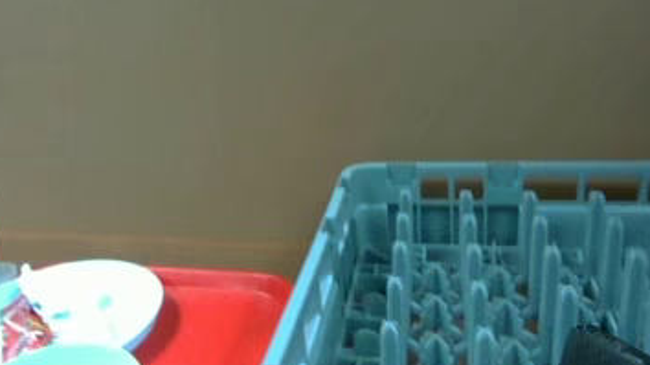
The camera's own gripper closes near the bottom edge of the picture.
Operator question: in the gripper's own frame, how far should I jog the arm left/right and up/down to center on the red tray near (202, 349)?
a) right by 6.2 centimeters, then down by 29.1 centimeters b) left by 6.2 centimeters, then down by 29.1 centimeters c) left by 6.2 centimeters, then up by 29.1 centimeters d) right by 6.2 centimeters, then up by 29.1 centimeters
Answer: b)
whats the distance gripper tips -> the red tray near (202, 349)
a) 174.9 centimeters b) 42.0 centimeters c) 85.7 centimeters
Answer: b)
